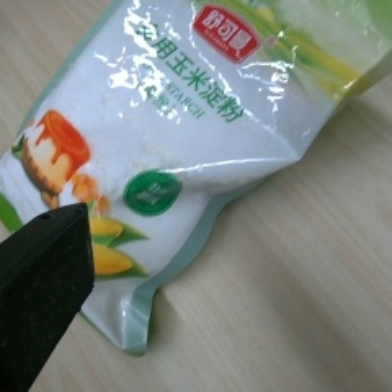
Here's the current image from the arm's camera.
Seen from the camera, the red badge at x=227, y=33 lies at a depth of 6.5 inches.
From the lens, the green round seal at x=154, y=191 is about 6.3 inches away.
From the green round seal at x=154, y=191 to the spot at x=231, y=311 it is 2.8 inches.
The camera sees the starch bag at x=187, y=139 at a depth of 6.3 inches.
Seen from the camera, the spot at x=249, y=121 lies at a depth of 6.1 inches.
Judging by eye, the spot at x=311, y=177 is 7.1 inches from the camera.
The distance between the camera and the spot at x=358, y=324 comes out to 6.1 inches.
